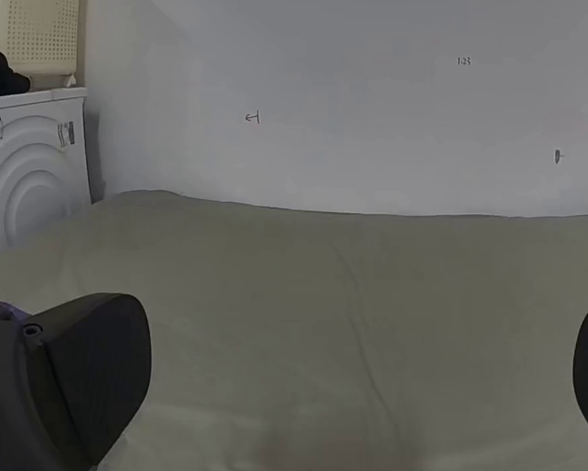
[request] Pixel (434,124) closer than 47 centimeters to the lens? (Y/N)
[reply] N
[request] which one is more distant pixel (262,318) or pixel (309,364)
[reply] pixel (262,318)
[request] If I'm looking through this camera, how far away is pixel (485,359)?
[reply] about 49.9 centimeters
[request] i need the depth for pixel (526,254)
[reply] about 78.4 centimeters
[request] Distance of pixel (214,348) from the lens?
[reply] about 56.1 centimeters
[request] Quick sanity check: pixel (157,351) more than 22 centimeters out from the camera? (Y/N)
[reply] Y
